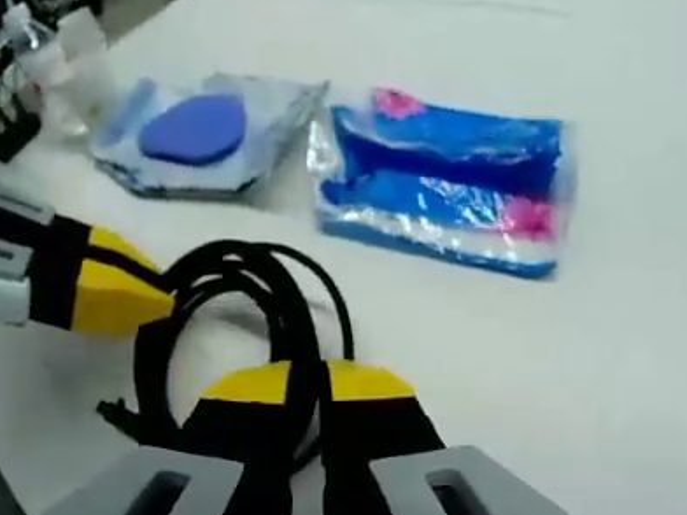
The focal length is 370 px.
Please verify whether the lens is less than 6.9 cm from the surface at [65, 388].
No

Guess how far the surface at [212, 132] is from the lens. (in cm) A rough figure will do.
25 cm

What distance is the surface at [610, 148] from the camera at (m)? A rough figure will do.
0.18 m

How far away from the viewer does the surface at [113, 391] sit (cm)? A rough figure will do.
16 cm

